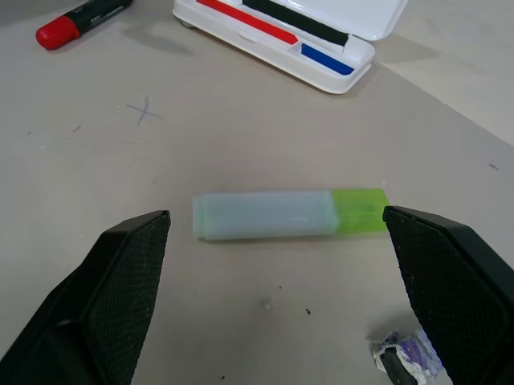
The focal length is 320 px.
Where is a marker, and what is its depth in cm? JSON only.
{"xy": [285, 214], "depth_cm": 16.6}
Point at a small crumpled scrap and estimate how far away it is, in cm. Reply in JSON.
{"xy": [405, 361], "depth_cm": 12.5}
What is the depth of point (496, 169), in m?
0.228
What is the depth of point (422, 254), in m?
0.080
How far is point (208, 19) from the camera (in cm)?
26.1
